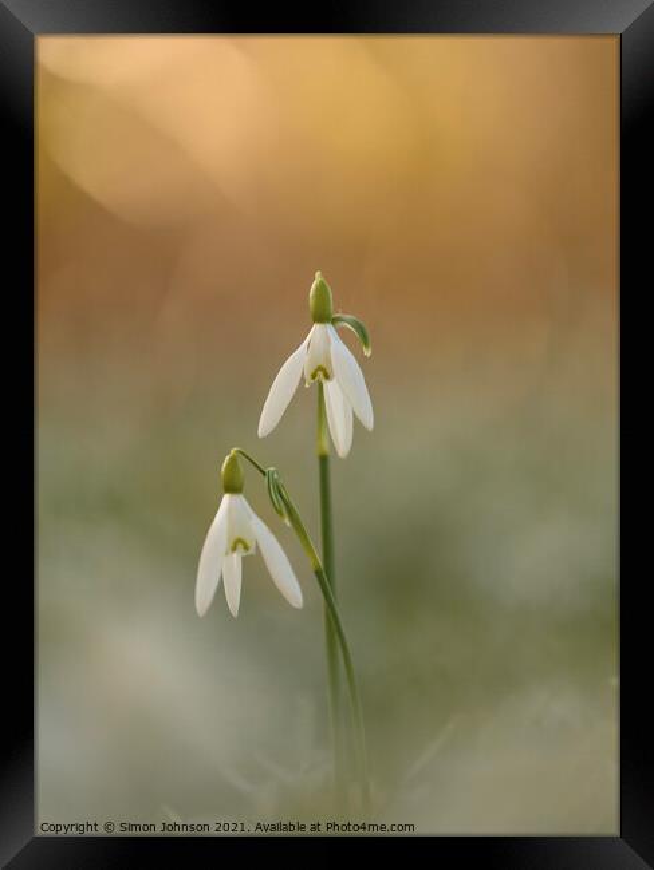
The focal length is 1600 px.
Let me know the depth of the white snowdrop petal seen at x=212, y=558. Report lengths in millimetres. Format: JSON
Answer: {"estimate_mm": 282}
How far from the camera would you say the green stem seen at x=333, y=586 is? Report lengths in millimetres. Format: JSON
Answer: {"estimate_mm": 288}
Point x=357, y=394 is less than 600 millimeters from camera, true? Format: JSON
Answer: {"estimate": true}
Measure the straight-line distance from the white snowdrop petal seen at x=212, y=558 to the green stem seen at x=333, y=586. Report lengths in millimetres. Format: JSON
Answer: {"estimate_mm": 23}
